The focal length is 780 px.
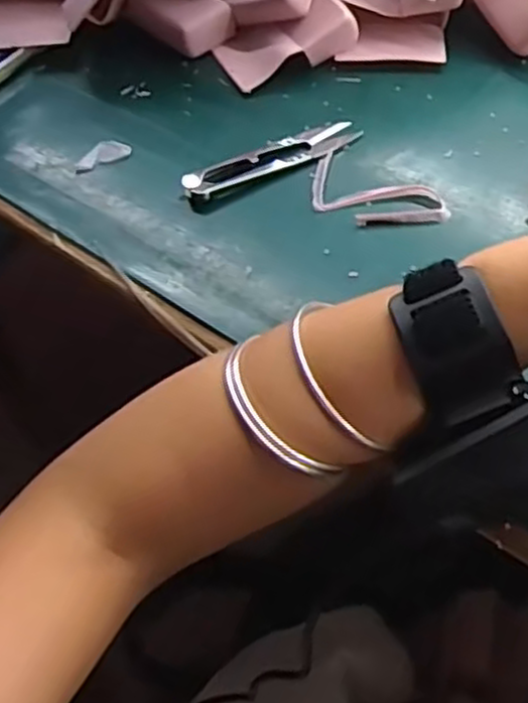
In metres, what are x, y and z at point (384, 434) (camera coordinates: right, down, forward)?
(0.044, 0.028, 0.286)

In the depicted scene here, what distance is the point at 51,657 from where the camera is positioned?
26.6cm

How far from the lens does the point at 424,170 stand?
408 millimetres

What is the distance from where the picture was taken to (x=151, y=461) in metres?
0.280

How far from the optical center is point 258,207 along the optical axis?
40.4cm

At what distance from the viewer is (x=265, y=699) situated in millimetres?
521

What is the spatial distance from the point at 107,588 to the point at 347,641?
0.354m

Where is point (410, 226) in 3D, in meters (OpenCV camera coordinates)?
(0.075, -0.064, 0.389)

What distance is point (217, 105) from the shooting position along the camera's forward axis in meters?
0.459

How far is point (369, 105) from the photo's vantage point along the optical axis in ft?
1.449

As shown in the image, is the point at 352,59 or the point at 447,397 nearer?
the point at 447,397

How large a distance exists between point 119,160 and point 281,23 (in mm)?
143

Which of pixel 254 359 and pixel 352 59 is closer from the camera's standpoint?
pixel 254 359

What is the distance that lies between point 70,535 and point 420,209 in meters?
0.220

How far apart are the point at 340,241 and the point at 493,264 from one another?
124 millimetres

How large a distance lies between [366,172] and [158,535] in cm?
21.7

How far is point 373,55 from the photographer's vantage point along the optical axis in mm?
469

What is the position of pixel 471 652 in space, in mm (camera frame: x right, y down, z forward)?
(175, 242, 698)

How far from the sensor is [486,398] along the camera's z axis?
27.8cm

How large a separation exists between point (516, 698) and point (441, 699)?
0.195 ft
